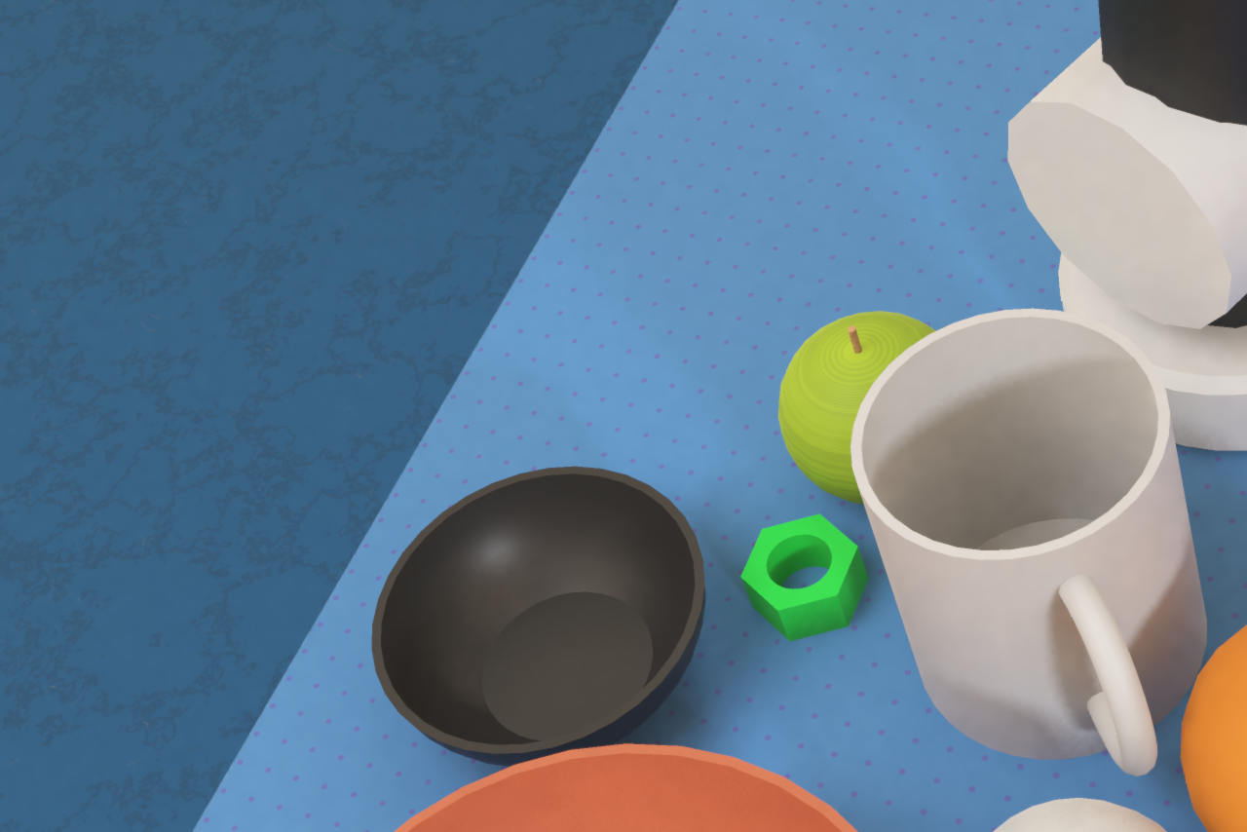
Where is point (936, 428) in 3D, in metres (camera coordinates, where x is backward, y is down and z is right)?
(-0.754, 0.004, 0.090)

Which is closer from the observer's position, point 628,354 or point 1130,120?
point 1130,120

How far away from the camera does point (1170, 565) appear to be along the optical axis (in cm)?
71.0

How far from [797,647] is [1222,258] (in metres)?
0.177

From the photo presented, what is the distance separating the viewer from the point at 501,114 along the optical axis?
7.066 feet

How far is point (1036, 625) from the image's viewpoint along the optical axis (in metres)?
0.699

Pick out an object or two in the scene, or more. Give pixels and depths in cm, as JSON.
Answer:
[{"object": "bowl", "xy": [541, 615], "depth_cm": 82.8}, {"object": "nut", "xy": [794, 555], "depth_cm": 81.1}]

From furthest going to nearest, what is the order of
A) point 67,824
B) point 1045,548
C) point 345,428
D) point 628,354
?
point 345,428 > point 67,824 > point 628,354 > point 1045,548

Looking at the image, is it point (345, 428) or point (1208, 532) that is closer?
point (1208, 532)

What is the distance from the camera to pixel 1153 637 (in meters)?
0.721

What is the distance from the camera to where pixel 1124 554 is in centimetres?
68.8

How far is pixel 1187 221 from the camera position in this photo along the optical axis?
0.723 metres

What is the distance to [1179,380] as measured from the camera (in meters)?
0.781

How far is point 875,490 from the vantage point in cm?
72.7

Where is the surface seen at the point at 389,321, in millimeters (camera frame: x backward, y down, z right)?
(-2036, -74, -183)

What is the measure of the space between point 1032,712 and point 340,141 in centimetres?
152.9

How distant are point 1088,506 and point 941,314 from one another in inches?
4.17

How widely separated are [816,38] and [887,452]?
0.277 m
